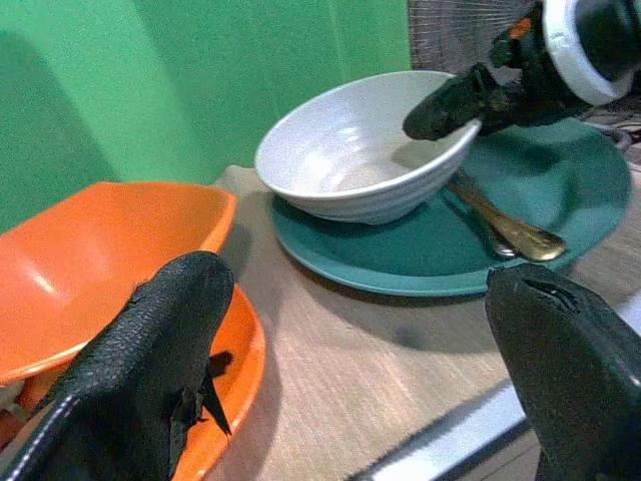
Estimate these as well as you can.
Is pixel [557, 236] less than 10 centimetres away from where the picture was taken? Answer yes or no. no
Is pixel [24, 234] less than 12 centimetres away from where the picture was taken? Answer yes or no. no
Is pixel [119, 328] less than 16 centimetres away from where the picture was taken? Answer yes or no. yes
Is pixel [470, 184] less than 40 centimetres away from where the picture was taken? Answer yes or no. yes
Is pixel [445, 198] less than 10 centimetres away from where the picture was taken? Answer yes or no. no
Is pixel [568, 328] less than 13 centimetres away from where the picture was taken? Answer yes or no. yes
